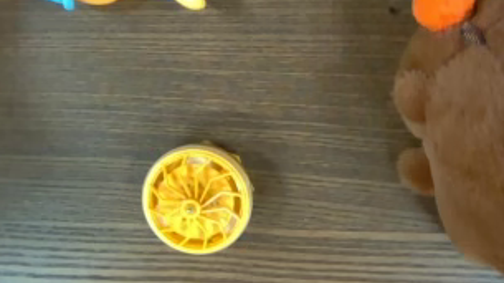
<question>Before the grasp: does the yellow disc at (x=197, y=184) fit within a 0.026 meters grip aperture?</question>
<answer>nope</answer>
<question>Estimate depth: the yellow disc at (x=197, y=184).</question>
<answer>roughly 0.247 meters</answer>
